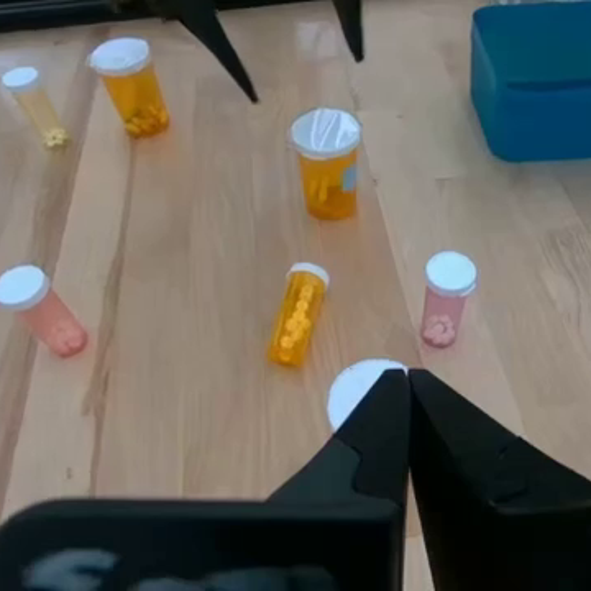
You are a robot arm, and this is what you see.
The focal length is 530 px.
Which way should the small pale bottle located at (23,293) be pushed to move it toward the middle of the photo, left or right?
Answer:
right
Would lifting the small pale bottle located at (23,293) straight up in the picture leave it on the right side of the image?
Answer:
no
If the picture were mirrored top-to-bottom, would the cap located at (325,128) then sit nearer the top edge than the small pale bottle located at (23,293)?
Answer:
no
